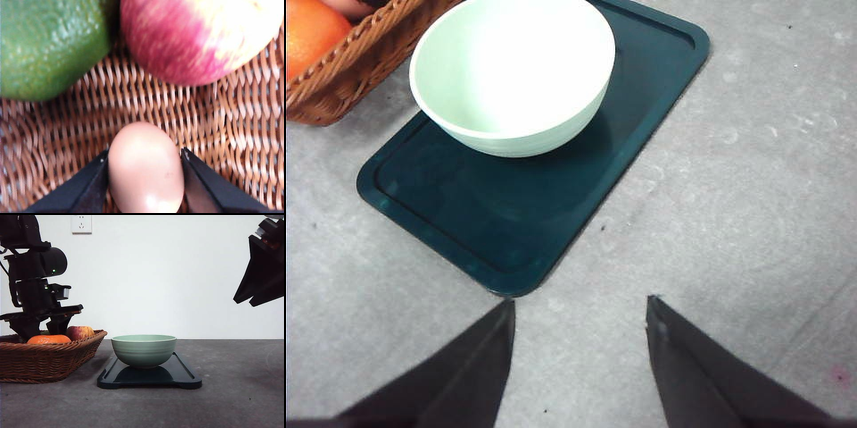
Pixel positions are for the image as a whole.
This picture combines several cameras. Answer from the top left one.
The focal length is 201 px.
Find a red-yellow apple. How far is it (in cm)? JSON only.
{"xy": [199, 40], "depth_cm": 7.2}
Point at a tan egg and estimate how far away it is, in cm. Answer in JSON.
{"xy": [145, 169], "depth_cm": 9.6}
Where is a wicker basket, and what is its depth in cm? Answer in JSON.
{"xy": [146, 102], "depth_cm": 13.9}
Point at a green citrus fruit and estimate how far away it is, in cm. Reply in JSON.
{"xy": [48, 43], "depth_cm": 8.2}
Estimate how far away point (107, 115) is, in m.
0.137
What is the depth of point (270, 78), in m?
0.114
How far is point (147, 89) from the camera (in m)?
0.138
